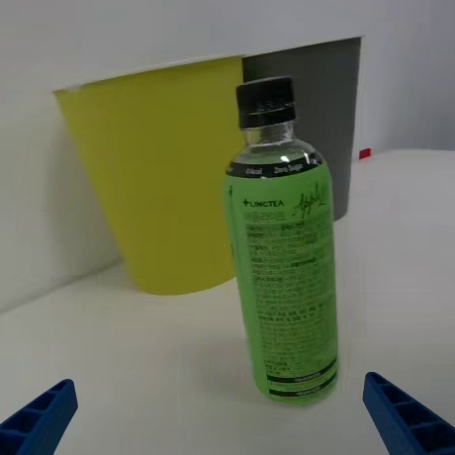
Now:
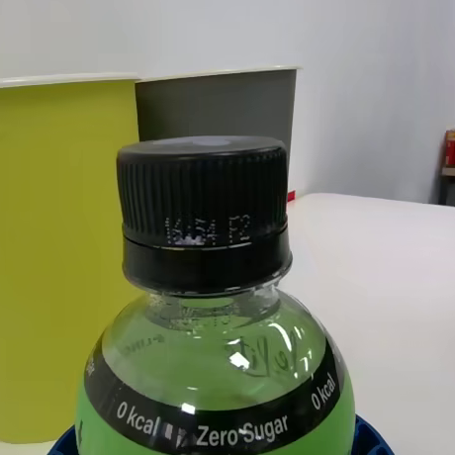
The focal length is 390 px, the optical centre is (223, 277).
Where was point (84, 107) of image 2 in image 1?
[217, 73]
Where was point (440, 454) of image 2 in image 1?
[442, 297]
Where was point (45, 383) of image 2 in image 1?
[185, 250]
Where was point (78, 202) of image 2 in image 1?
[211, 131]
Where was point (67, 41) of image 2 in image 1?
[191, 31]
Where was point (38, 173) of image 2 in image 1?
[192, 113]
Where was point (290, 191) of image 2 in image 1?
[367, 147]
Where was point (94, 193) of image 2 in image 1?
[220, 126]
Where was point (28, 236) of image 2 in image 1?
[184, 151]
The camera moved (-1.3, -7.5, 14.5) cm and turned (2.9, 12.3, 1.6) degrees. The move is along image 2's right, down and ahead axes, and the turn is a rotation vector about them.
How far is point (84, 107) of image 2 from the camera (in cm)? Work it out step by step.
Match in image 1: (217, 73)
Lens distortion: small
Corrected for the turn = (217, 73) rotated by (-2.9, -12.3, -1.6) degrees = (127, 94)
Disparity in x = 127 - 84 = 43 px
Pixels from centre = 127 - 223 = -96 px
Depth = (focal length × move right - pixels from centre × move ahead) / disparity = (390 × (-1.3) - (-96) × 14.5) / 43 = (-507 - (-1392)) / 43 = 885 / 43 = 20.6 cm
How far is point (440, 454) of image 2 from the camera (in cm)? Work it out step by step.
Match in image 1: (442, 297)
Lens distortion: small
Corrected for the turn = (442, 297) rotated by (-2.9, -12.3, -1.6) degrees = (344, 310)
Disparity in y = 310 - 454 = -144 px
Pixels from centre = 310 - 277 = 33 px
Depth = (focal length × move down - pixels from centre × move ahead) / disparity = (390 × (-7.5) - 33 × 14.5) / (-144) = (-2925 - 478.5) / (-144) = -3403.5 / (-144) = 23.6 cm
